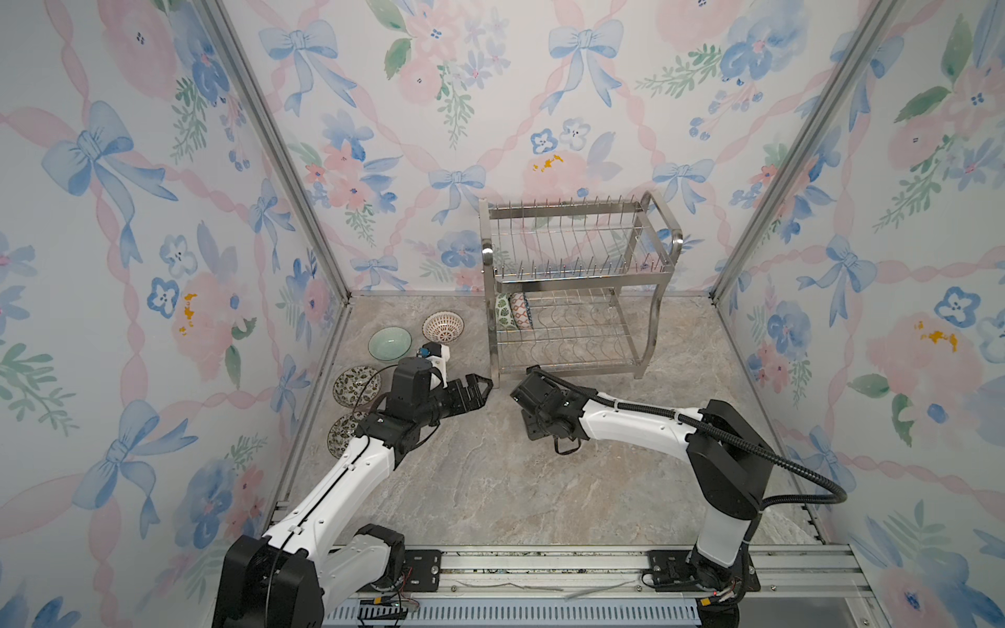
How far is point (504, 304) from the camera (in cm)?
102.6
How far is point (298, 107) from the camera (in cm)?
84.9
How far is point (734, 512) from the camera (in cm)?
49.6
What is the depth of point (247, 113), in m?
0.81
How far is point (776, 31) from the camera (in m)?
0.75
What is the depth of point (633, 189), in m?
1.01
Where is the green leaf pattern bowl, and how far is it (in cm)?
(504, 319), 103.4 cm
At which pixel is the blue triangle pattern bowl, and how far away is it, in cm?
(517, 301), 103.7 cm
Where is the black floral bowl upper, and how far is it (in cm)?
(355, 386), 100.2 cm
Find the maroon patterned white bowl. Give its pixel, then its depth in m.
(444, 326), 1.128 m
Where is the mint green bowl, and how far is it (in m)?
(390, 344), 1.074 m
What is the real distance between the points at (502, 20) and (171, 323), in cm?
79.2
